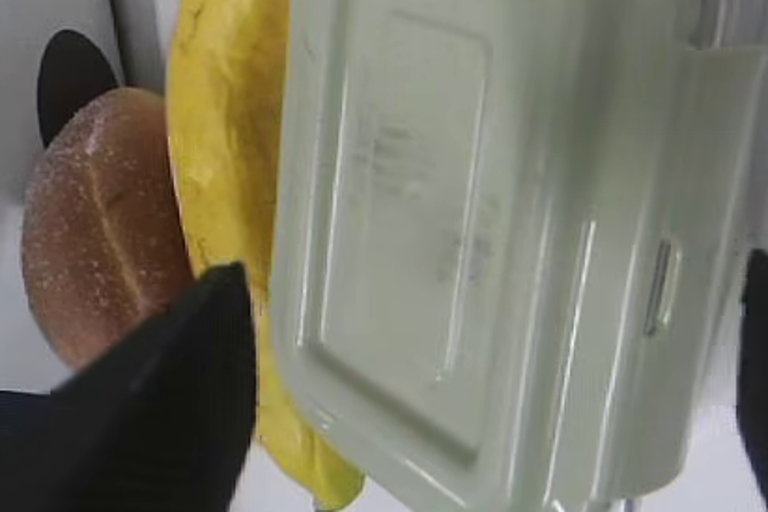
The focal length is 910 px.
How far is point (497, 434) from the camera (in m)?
0.180
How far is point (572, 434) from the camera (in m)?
0.172
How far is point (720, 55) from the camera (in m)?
0.155
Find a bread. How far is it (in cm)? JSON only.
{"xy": [101, 240], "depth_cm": 29.6}
